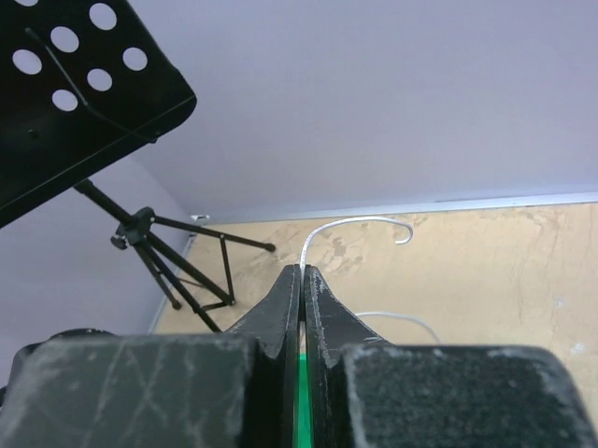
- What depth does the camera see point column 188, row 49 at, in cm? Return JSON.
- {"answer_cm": 59.2}
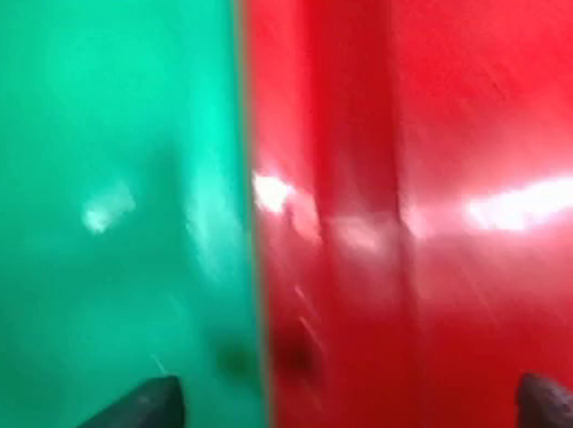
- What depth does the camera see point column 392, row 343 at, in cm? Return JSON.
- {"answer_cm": 17.1}
